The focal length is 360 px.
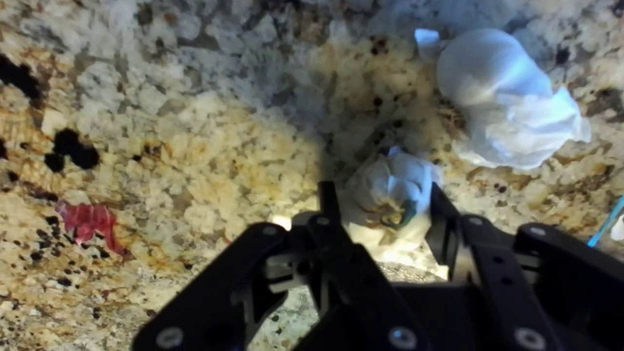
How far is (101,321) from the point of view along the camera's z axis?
0.223 meters

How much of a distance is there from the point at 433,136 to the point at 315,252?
9.0 cm

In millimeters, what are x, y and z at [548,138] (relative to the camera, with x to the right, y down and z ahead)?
(86, -14, 132)

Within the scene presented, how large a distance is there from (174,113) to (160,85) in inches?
0.53

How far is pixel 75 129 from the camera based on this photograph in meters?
0.172

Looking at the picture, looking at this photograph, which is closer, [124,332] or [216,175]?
[216,175]

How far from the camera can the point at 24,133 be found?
17.3 cm

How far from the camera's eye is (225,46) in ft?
0.509

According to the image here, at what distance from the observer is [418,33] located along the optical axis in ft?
0.472

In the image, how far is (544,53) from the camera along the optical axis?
15.3 centimetres

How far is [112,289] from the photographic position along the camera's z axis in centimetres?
21.2

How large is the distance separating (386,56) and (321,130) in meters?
0.044

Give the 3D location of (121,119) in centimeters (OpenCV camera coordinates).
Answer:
(-9.1, -2.7, 17.0)

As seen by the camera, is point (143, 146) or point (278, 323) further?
point (278, 323)

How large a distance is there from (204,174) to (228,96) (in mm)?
42

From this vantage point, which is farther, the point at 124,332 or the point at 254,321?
the point at 124,332

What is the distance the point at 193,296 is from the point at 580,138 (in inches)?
6.08

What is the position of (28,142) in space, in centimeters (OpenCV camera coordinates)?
(-14.0, -1.7, 17.5)

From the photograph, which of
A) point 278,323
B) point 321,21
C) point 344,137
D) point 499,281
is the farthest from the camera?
point 278,323

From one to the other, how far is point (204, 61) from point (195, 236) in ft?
0.305

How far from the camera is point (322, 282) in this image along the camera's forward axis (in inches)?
4.25

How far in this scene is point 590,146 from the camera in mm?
170

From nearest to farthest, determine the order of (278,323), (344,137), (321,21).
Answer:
(321,21), (344,137), (278,323)
